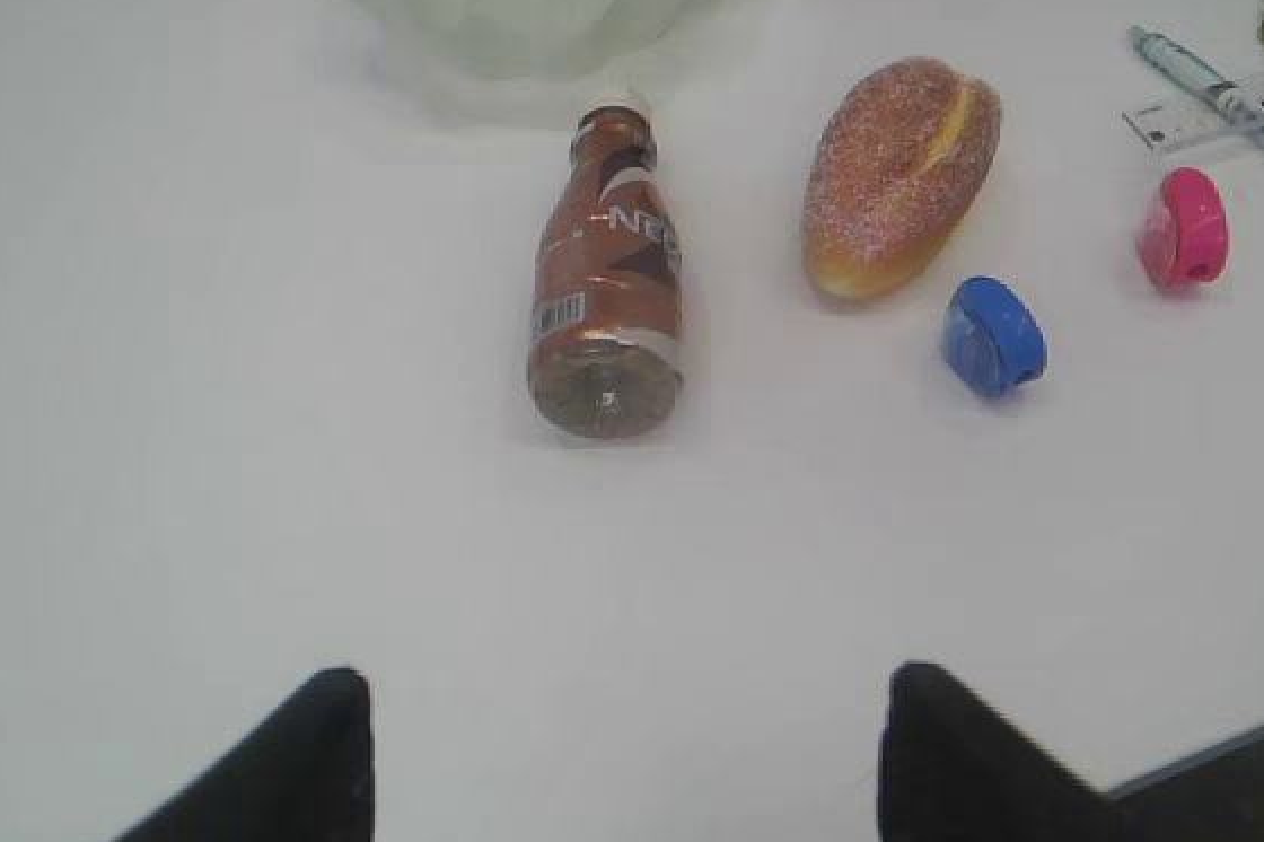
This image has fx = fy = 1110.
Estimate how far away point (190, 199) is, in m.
0.551
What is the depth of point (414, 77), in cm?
58.5
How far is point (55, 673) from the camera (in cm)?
40.4
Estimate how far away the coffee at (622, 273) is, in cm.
41.6
